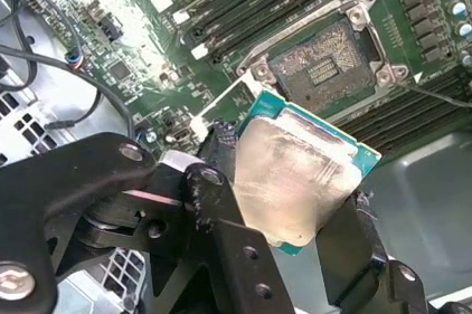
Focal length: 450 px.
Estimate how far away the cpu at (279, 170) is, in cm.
15.4
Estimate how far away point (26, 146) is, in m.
0.318
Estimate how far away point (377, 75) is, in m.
0.302
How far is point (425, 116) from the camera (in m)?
0.321
